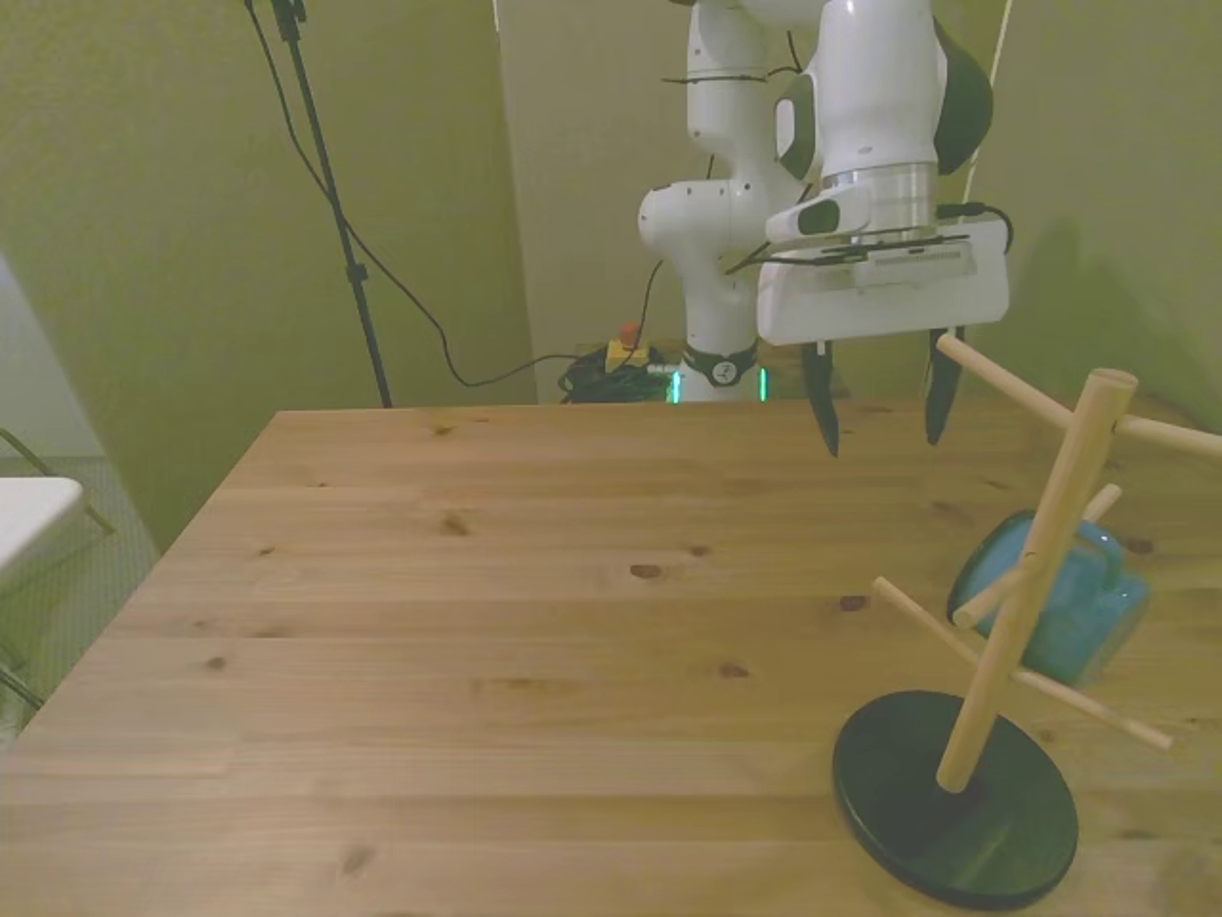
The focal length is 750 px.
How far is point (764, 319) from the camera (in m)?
0.59
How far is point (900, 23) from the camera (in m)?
0.53
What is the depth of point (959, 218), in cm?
59.7
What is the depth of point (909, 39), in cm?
52.8
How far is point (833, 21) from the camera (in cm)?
54.7
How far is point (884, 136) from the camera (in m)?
0.55
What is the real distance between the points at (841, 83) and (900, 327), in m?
0.19
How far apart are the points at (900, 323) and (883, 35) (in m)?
0.21
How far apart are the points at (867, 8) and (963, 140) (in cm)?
15.9
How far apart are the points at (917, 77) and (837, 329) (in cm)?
18.4
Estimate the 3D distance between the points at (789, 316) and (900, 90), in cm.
17.3
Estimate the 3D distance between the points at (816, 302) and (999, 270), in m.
0.15
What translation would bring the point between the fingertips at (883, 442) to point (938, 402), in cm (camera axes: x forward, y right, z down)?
-1.8, 3.9, -3.3
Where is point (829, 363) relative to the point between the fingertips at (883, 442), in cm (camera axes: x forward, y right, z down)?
-2.9, -5.4, -6.3
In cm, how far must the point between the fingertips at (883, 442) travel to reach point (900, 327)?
10.0
